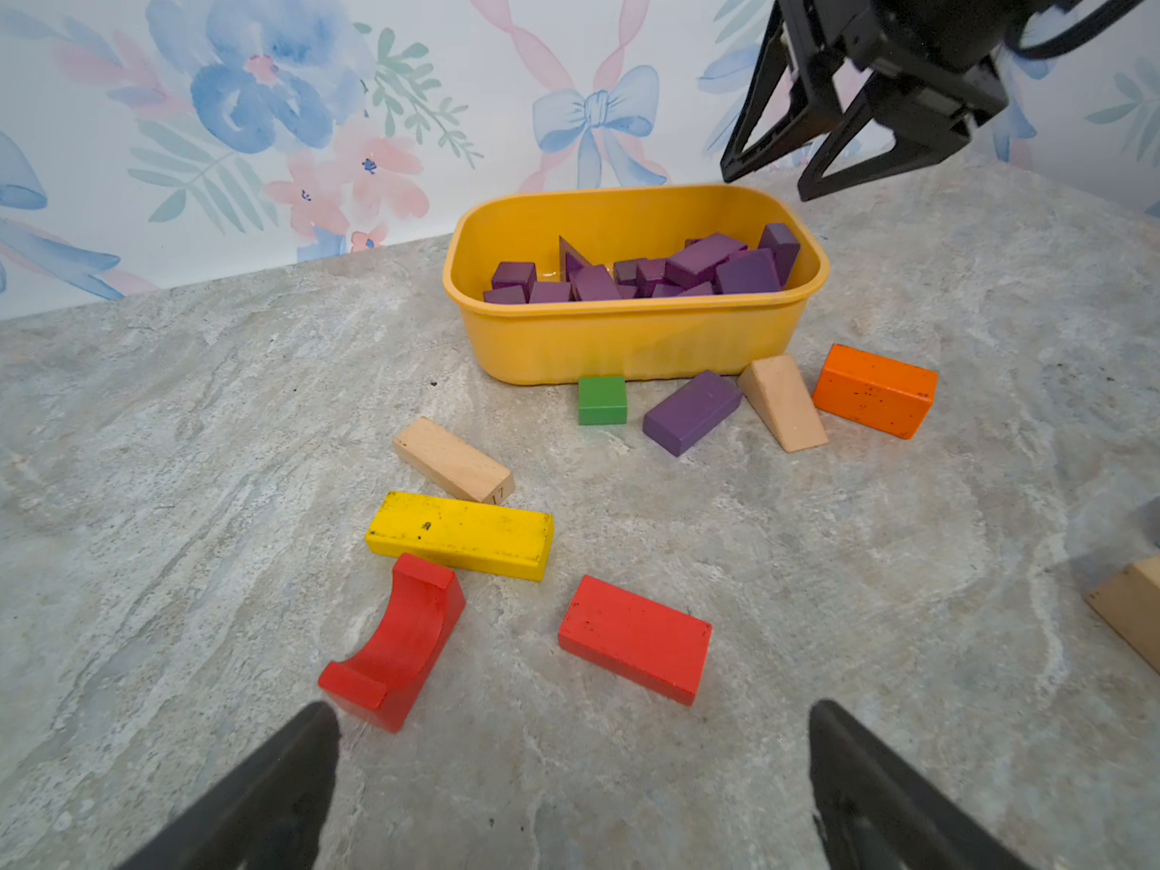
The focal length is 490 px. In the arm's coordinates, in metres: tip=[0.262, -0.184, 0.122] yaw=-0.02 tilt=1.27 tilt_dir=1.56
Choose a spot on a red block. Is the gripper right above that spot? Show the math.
Red block: pixel (631, 636)
Spot straight below the gripper: (587, 835)
Error right in the picture ≈ 0.020 m
Error up in the picture ≈ 0.060 m
Picture right, in the arm's axes = (cos(yaw), sin(yaw)) = (cos(-0.02), sin(-0.02)) = (1.000, -0.020)
Picture up, in the arm's axes = (-sin(yaw), cos(yaw)) = (0.020, 1.000)
Move = error right · picture right + error up · picture up = 0.020 · (1.000, -0.020) + 0.060 · (0.020, 1.000) = (0.021, 0.060) m
Target = tip + move = (0.262, -0.184) + (0.021, 0.060) = (0.283, -0.124) m
Length of the move = √(0.021² + 0.060²) = 0.064 m
Lined up (within 0.02 m)? 0.064 ≥ 0.02, so no
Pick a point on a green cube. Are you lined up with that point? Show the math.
Green cube: pixel (602, 391)
Spot straight below the gripper: (587, 835)
Error right in the picture ≈ 0.013 m
Error up in the picture ≈ 0.208 m
Picture right, in the arm's axes = (cos(yaw), sin(yaw)) = (cos(-0.02), sin(-0.02)) = (1.000, -0.020)
Picture up, in the arm's axes = (-sin(yaw), cos(yaw)) = (0.020, 1.000)
Move = error right · picture right + error up · picture up = 0.013 · (1.000, -0.020) + 0.208 · (0.020, 1.000) = (0.017, 0.208) m
Target = tip + move = (0.262, -0.184) + (0.017, 0.208) = (0.279, 0.024) m
Length of the move = √(0.017² + 0.208²) = 0.209 m
Lined up (within 0.02 m)? 0.209 ≥ 0.02, so no
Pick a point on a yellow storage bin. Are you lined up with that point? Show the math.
Yellow storage bin: pixel (640, 339)
Spot straight below the gripper: (587, 835)
Error right in the picture ≈ 0.037 m
Error up in the picture ≈ 0.223 m
Picture right, in the arm's axes = (cos(yaw), sin(yaw)) = (cos(-0.02), sin(-0.02)) = (1.000, -0.020)
Picture up, in the arm's axes = (-sin(yaw), cos(yaw)) = (0.020, 1.000)
Move = error right · picture right + error up · picture up = 0.037 · (1.000, -0.020) + 0.223 · (0.020, 1.000) = (0.041, 0.222) m
Target = tip + move = (0.262, -0.184) + (0.041, 0.222) = (0.303, 0.038) m
Length of the move = √(0.041² + 0.222²) = 0.226 m
Lined up (within 0.02 m)? 0.226 ≥ 0.02, so no
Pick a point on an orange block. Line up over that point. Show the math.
Orange block: pixel (877, 391)
Spot straight below the gripper: (587, 835)
Error right in the picture ≈ 0.171 m
Error up in the picture ≈ 0.188 m
Picture right, in the arm's axes = (cos(yaw), sin(yaw)) = (cos(-0.02), sin(-0.02)) = (1.000, -0.020)
Picture up, in the arm's axes = (-sin(yaw), cos(yaw)) = (0.020, 1.000)
Move = error right · picture right + error up · picture up = 0.171 · (1.000, -0.020) + 0.188 · (0.020, 1.000) = (0.175, 0.185) m
Target = tip + move = (0.262, -0.184) + (0.175, 0.185) = (0.437, 0.001) m
Length of the move = √(0.175² + 0.185²) = 0.255 m
Lined up before moving (within 0.02 m)? 0.255 ≥ 0.02, so no
